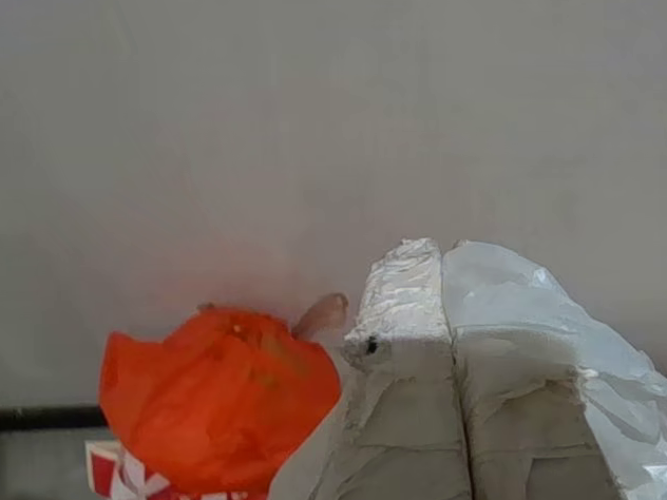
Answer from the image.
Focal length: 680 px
Can you tell how far point (587,262) is from the camera?
Answer: Seen from the camera, point (587,262) lies at a depth of 735 millimetres.
How far does the camera sit from point (113,16)?
Answer: Relative to the camera, point (113,16) sits at a depth of 545 millimetres.
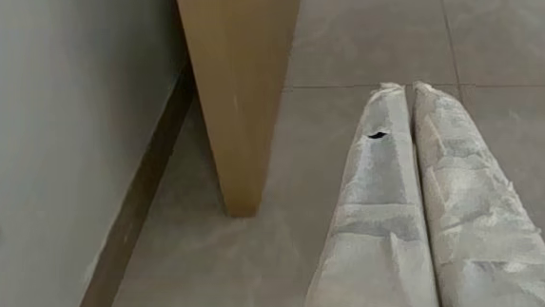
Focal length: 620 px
Can you tell how far point (185,80) is from the camera?
Answer: Seen from the camera, point (185,80) lies at a depth of 1394 millimetres.
How far does the camera sit from point (301,75)?
Answer: Relative to the camera, point (301,75) sits at a depth of 1436 millimetres.
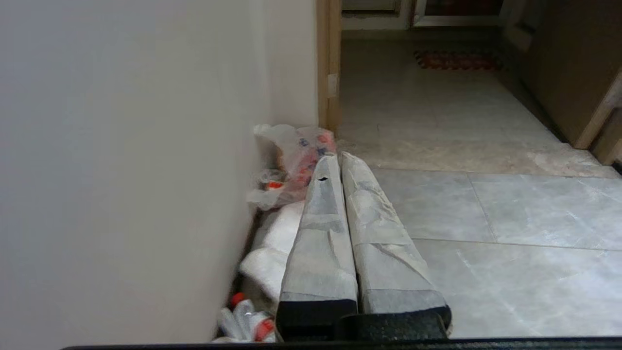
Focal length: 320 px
Can you tell how far point (381,152) is from the camera?
Answer: Seen from the camera, point (381,152) lies at a depth of 1374 millimetres.
How far does the camera sit from point (109,20)?
Answer: Relative to the camera, point (109,20) sits at a depth of 364 millimetres.
